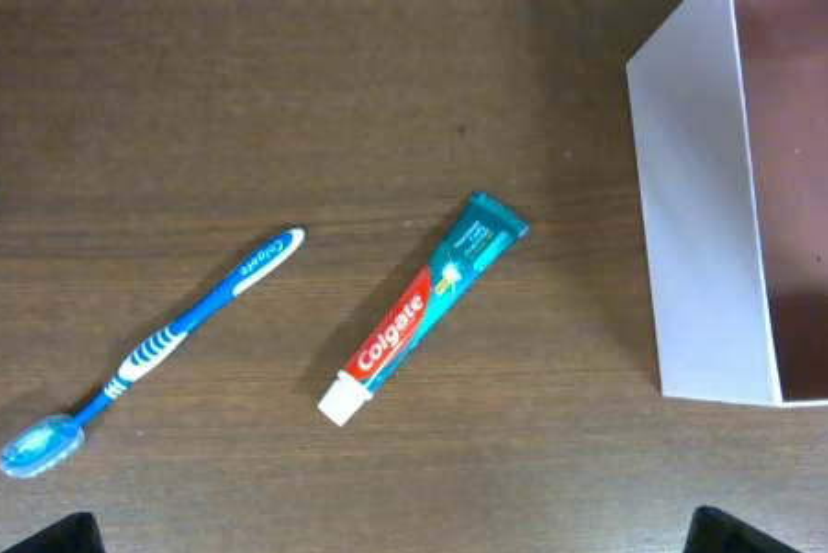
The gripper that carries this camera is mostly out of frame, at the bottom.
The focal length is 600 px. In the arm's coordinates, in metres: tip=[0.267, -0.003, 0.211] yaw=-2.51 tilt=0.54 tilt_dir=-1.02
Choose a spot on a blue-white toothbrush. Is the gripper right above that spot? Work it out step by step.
Blue-white toothbrush: at (50, 441)
Where the gripper would land: (375, 431)
Offset right in the image ~ -0.159 m
Offset up in the image ~ -0.005 m
Image right, in the arm's axes = (cos(yaw), sin(yaw)) = (cos(-2.51), sin(-2.51)) = (-0.807, -0.590)
Image up, in the arm's axes = (-sin(yaw), cos(yaw)) = (0.590, -0.807)
Move = offset right * image right + offset up * image up = -0.159 * (-0.807, -0.590) + (-0.005) * (0.590, -0.807) = (0.125, 0.098) m
Goal = tip + move = (0.267, -0.003) + (0.125, 0.098) = (0.392, 0.095) m
Length of the move = sqrt(0.125**2 + 0.098**2) = 0.159 m
Lined up (within 0.02 m)? 0.159 >= 0.02, so no
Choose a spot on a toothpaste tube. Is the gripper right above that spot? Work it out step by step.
Toothpaste tube: at (485, 230)
Where the gripper would land: (375, 431)
Offset right in the image ~ 0.057 m
Offset up in the image ~ 0.107 m
Image right, in the arm's axes = (cos(yaw), sin(yaw)) = (cos(-2.51), sin(-2.51)) = (-0.807, -0.590)
Image up, in the arm's axes = (-sin(yaw), cos(yaw)) = (0.590, -0.807)
Move = offset right * image right + offset up * image up = 0.057 * (-0.807, -0.590) + 0.107 * (0.590, -0.807) = (0.017, -0.120) m
Goal = tip + move = (0.267, -0.003) + (0.017, -0.120) = (0.284, -0.123) m
Length of the move = sqrt(0.017**2 + (-0.120)**2) = 0.121 m
Lined up (within 0.02 m)? 0.121 >= 0.02, so no
